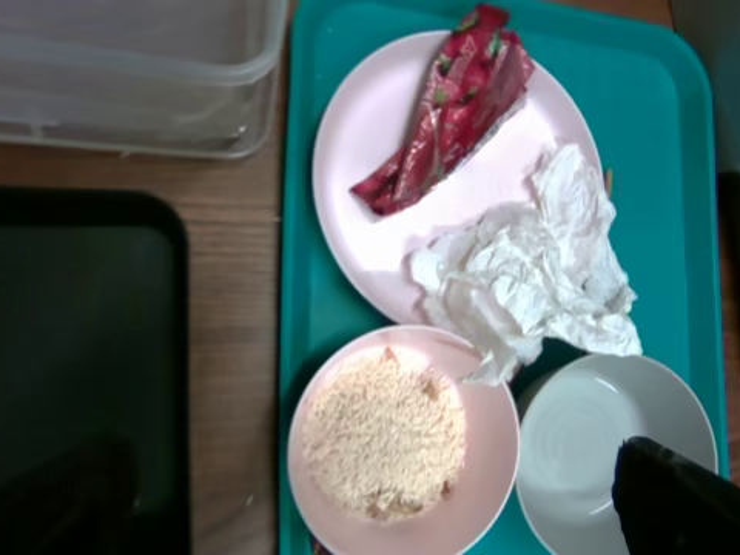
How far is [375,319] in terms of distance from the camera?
29.4cm

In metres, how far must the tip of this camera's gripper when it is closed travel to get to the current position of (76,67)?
0.17

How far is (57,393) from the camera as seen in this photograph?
0.25 metres

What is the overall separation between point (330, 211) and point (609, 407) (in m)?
0.22

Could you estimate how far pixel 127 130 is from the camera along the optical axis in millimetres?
262

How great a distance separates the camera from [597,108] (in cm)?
34.9

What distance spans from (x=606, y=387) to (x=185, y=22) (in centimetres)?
33.2

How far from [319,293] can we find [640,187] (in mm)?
243

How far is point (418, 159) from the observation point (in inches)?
11.20

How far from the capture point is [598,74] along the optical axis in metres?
0.35

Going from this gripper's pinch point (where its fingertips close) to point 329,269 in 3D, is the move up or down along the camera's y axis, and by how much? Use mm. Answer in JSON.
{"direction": "up", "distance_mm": 39}

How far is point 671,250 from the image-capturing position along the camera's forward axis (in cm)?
35.6

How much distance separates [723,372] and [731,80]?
206 millimetres

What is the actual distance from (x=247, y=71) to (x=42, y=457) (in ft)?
0.68

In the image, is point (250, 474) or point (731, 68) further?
point (731, 68)

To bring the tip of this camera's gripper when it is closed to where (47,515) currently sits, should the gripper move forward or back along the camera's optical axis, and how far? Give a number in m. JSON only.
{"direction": "back", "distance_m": 0.024}

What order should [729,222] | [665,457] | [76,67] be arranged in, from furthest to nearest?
1. [729,222]
2. [76,67]
3. [665,457]

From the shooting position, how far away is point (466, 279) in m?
0.29

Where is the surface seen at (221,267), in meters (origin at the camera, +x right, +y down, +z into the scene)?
(-0.082, -0.005, 0.276)

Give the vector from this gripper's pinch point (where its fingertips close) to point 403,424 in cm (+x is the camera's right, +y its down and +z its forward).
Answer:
(1.8, 4.8, 18.2)

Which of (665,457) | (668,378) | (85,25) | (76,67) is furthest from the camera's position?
(668,378)

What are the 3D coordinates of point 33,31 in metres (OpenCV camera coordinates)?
(-0.174, -0.127, 0.258)

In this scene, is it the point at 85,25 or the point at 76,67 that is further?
the point at 85,25

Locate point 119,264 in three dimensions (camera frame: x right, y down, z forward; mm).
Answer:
(-129, -7, 260)

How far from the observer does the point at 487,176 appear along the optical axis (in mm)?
318

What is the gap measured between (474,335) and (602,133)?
0.18 metres

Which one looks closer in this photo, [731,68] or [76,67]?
[76,67]
